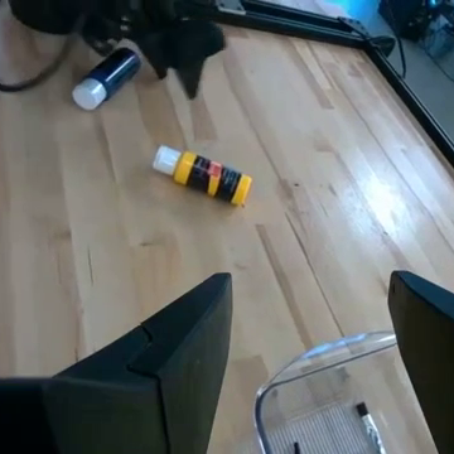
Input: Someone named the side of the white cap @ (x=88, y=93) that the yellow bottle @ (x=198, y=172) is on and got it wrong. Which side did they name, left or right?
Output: left
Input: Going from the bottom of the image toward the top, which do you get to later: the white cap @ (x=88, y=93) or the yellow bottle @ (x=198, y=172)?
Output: the white cap
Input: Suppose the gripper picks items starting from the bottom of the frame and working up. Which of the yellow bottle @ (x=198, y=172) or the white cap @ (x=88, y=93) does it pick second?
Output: the white cap
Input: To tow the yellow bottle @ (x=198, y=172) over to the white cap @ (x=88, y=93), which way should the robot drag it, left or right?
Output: left
